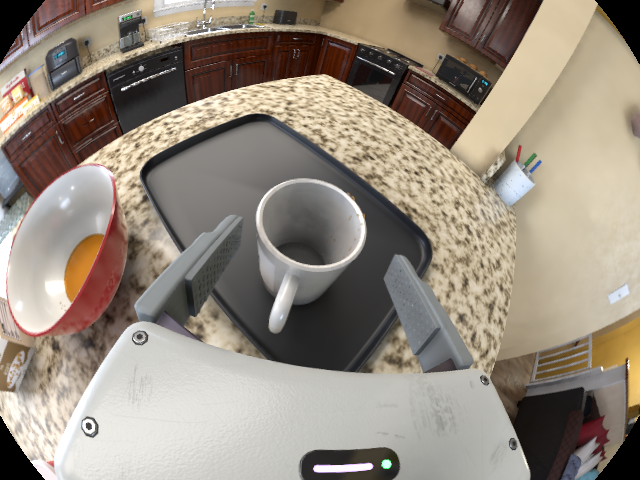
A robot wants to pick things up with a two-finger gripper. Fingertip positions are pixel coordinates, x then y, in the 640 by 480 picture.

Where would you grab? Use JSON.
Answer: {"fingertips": [[247, 245], [358, 264]]}

